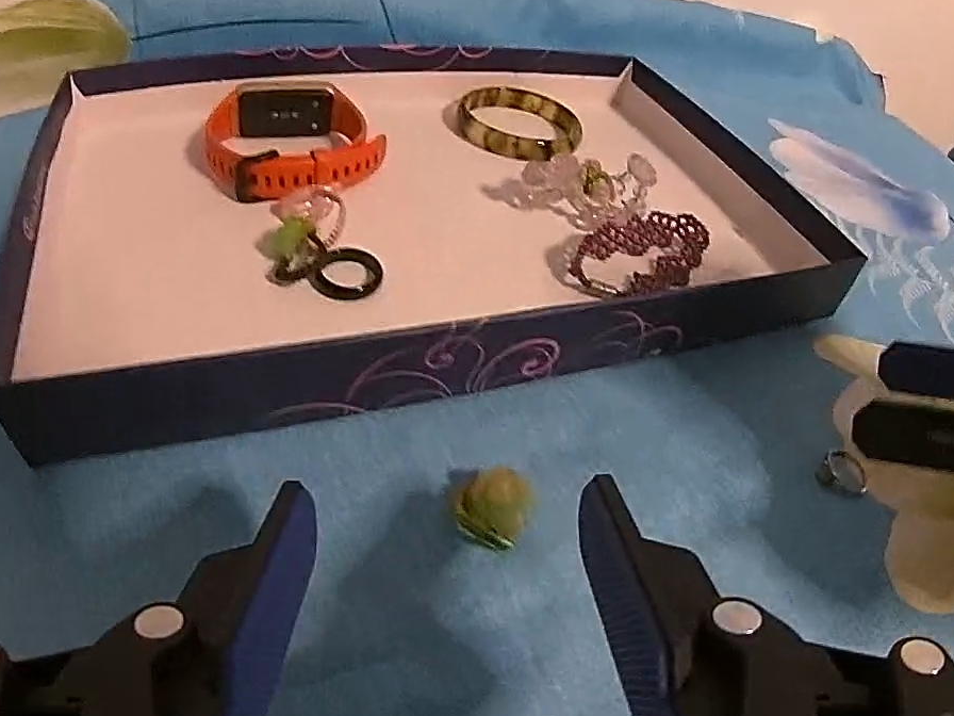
Please work out how wide the small green ornament near (x=494, y=506) is. I need it in centimeters. Number only.
1.9

What's the range from the camera to the small green ornament near (x=494, y=506) in centimeters? Number only.
15.3

Distance, the small green ornament near (x=494, y=506) to the dark blue tray near (x=420, y=374) in centimeters? Number only.
3.9

